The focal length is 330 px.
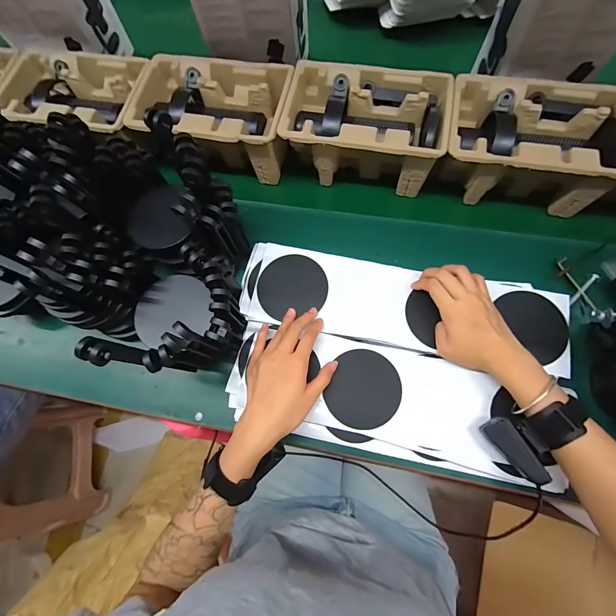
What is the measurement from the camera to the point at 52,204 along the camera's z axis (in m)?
0.348

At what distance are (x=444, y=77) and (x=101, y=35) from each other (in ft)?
1.961

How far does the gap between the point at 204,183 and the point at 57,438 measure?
1.216 m

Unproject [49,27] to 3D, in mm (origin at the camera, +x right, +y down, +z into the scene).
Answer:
(-432, -469, 546)

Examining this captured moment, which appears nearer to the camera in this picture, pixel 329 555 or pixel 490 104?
pixel 329 555

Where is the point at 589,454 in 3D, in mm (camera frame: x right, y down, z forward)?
(272, 141, 315)

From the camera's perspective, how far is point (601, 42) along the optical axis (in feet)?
1.432

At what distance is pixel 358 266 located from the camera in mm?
456

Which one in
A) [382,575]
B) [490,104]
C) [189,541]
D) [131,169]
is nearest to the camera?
[382,575]

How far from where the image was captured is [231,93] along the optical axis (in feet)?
1.694

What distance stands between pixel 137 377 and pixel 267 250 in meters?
0.259

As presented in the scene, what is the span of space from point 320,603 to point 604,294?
0.482 metres

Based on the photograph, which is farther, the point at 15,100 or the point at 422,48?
the point at 422,48

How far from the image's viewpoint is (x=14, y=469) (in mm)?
1032

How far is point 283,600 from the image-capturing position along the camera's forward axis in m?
0.243

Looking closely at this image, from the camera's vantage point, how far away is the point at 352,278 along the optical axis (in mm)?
450

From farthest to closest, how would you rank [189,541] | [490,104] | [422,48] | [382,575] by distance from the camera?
[422,48] → [490,104] → [189,541] → [382,575]

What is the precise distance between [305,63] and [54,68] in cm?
40.7

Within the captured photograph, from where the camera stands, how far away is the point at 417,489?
54.4 centimetres

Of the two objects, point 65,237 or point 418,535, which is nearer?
point 65,237

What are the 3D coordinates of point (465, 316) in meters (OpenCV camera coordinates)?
(0.178, 0.010, 0.370)

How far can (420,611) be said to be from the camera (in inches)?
9.54

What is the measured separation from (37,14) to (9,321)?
0.503 meters
